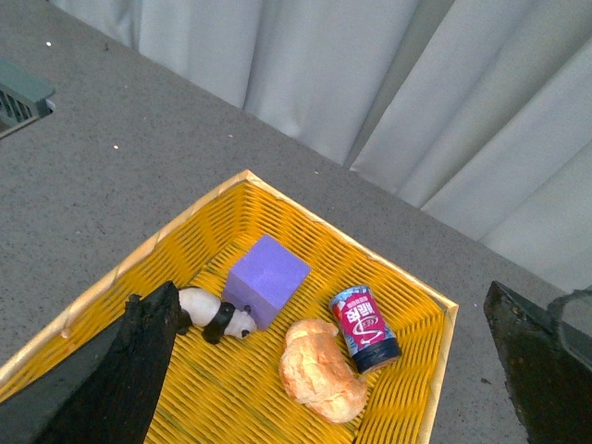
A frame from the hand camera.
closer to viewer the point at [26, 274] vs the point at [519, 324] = point at [519, 324]
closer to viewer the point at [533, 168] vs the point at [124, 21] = point at [533, 168]
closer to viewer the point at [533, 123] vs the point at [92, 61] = point at [533, 123]
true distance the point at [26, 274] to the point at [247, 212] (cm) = 22.9
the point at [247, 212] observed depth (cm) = 43.8
